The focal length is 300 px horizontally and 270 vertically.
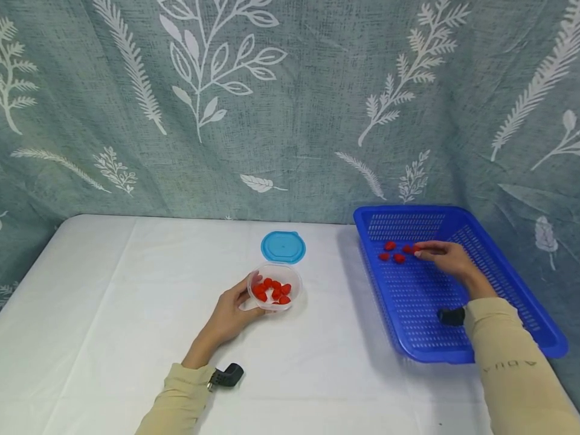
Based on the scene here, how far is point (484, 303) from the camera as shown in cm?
47.7

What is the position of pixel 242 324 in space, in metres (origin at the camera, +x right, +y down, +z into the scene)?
(-0.085, 0.210, 0.525)

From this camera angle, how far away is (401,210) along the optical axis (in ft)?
2.241

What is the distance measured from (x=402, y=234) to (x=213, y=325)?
1.539 feet

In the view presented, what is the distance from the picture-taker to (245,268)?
0.670m

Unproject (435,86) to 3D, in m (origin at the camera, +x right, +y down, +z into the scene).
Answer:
(0.231, -0.232, 0.492)

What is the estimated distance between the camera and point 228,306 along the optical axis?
20.23 inches

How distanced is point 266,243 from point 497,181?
480mm

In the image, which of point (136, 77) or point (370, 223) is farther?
point (370, 223)

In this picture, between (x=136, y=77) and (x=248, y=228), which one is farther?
(x=248, y=228)

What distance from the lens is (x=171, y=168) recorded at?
592mm

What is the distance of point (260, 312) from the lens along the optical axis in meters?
0.541

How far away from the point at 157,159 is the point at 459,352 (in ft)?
2.059

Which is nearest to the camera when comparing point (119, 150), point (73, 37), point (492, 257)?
point (73, 37)

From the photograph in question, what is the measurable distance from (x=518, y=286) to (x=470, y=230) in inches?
5.86

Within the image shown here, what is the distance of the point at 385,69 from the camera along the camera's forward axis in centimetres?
45.3

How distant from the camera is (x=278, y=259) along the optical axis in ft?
2.205

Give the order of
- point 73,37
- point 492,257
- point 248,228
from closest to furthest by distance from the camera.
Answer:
point 73,37 → point 492,257 → point 248,228

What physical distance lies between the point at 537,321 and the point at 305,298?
0.387 m

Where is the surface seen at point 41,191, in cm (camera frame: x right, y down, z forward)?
(-51.9, -6.0, 59.2)

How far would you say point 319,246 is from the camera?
698mm

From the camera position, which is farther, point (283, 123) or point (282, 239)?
point (282, 239)

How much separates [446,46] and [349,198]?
13.79 inches
